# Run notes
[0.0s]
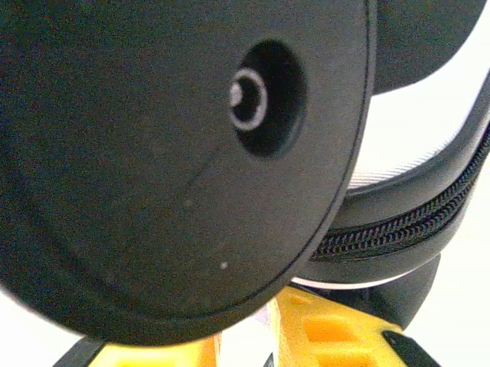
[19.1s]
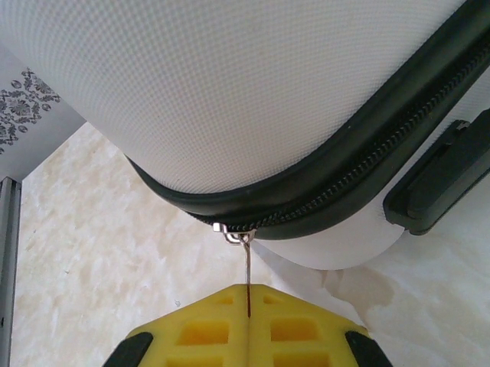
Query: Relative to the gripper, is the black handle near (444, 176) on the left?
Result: nope
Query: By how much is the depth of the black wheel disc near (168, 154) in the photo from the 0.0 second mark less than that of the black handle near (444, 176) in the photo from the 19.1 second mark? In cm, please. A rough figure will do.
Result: 5 cm
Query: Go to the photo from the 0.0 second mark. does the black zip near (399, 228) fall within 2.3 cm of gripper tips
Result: nope
